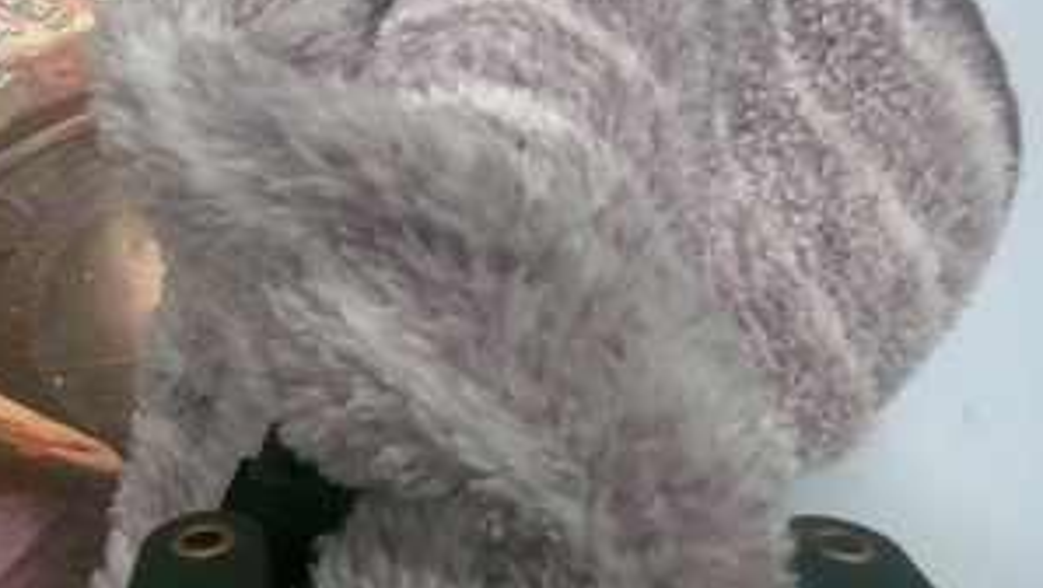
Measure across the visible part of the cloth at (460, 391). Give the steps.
Real size ~ 9.2 cm
Edges: (140, 389), (889, 396)
Apparent size = sqrt((889 - 140)**2 + (396 - 389)**2) = 749 px
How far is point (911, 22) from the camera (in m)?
0.086
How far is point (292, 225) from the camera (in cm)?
6.7
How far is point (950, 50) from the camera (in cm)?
8.8
